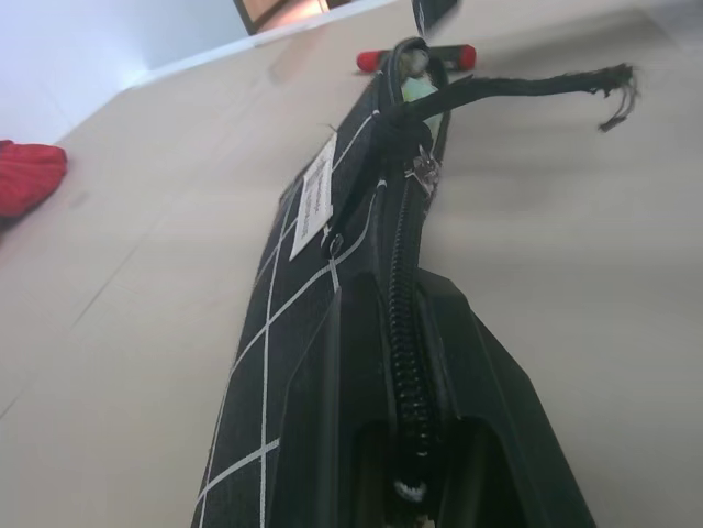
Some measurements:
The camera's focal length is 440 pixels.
**Question:** Say how much deeper the surface at column 51, row 112 sits than the surface at column 6, row 229.
a. 0.207 m
b. 0.112 m
c. 0.385 m
d. 0.060 m
**Answer:** a

**Question:** Given the surface at column 461, row 311 and the surface at column 604, row 458, return the one farther from the camera.
a. the surface at column 461, row 311
b. the surface at column 604, row 458
**Answer:** b

**Question:** How far does the camera sit from the surface at column 145, row 78?
a. 0.512 m
b. 0.799 m
**Answer:** b

**Question:** which of the surface at column 569, row 218 and the surface at column 37, row 248 does the camera see from farther away
a. the surface at column 569, row 218
b. the surface at column 37, row 248
**Answer:** b

